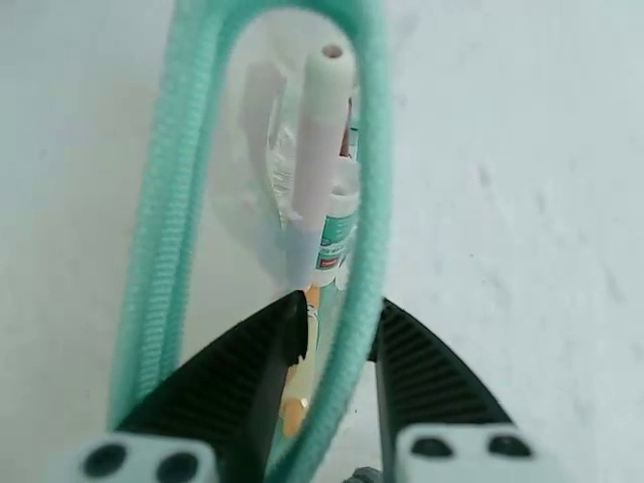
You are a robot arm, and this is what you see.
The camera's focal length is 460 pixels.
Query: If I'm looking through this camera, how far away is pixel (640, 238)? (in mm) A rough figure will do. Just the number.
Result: 250
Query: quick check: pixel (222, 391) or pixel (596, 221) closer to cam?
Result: pixel (222, 391)
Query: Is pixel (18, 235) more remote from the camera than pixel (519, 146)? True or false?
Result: true
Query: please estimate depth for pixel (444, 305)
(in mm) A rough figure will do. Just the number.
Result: 272
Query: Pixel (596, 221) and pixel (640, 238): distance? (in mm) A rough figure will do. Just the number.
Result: 25
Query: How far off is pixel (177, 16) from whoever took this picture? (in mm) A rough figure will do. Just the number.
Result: 278
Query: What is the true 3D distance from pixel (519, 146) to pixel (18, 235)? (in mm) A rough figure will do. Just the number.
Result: 326
